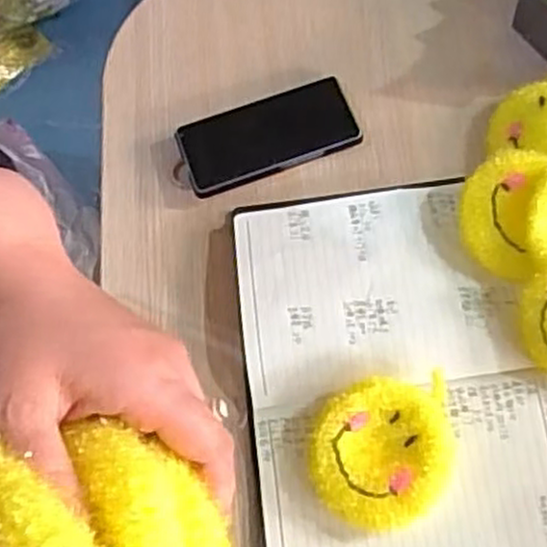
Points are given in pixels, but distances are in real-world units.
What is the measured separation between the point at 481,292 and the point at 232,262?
21.8 cm

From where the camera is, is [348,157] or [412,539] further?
[348,157]

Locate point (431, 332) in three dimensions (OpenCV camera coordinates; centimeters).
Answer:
(13.1, 4.9, 61.5)

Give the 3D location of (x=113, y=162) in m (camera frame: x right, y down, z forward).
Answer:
(-0.151, -0.106, 0.716)

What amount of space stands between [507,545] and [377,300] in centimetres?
21.0

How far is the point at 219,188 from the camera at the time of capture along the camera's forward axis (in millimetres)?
685

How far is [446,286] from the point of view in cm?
62.6

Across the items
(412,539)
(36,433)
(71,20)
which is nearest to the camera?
(36,433)

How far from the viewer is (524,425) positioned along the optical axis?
0.591 metres

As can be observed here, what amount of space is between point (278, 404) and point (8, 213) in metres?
0.350

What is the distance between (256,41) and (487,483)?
47.0cm

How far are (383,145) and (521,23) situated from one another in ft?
0.652

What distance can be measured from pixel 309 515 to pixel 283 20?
18.78 inches

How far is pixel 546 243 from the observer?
59.1 cm

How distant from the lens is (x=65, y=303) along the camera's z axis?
304mm

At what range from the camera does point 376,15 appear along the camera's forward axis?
0.740 m

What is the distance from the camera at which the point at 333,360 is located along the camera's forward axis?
0.619 metres

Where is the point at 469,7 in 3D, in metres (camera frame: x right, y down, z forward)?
(0.202, -0.274, 0.733)

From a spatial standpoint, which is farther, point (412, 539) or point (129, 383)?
point (412, 539)

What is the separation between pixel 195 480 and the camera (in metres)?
0.294

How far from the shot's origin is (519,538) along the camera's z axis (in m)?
0.577

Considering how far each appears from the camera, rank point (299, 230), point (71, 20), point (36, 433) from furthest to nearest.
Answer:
1. point (71, 20)
2. point (299, 230)
3. point (36, 433)

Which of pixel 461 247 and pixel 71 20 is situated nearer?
pixel 461 247
